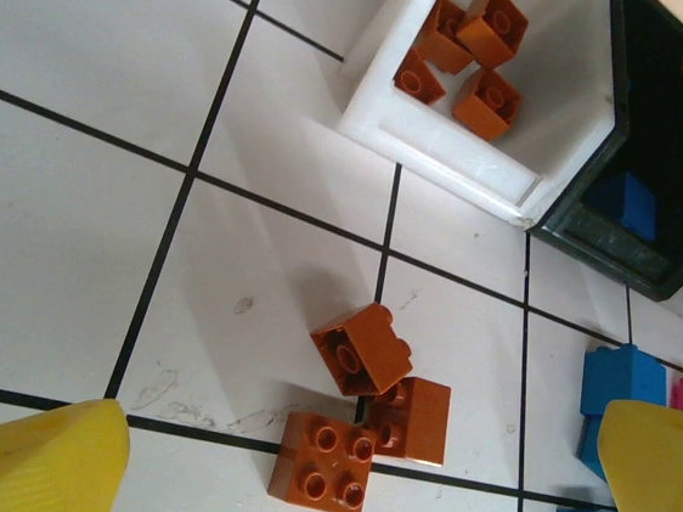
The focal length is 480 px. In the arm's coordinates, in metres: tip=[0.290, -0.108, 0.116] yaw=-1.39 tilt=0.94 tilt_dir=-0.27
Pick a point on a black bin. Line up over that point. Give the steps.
Black bin: at (600, 236)
Where the gripper would land: (212, 424)
Gap right in the picture ≈ 0.198 m
Gap up in the picture ≈ 0.100 m
Picture right, in the arm's axes = (cos(yaw), sin(yaw)) = (cos(-1.39), sin(-1.39)) = (0.180, -0.984)
Picture up, in the arm's axes = (-sin(yaw), cos(yaw)) = (0.984, 0.180)
Move = gap right * picture right + gap up * picture up = 0.198 * (0.180, -0.984) + 0.100 * (0.984, 0.180) = (0.134, -0.177) m
New position = tip + move = (0.290, -0.108) + (0.134, -0.177) = (0.424, -0.285) m
Length of the move = sqrt(0.134^2 + (-0.177)^2) = 0.222 m
Lined up to begin with (within 0.02 m)? 0.222 >= 0.02, so no
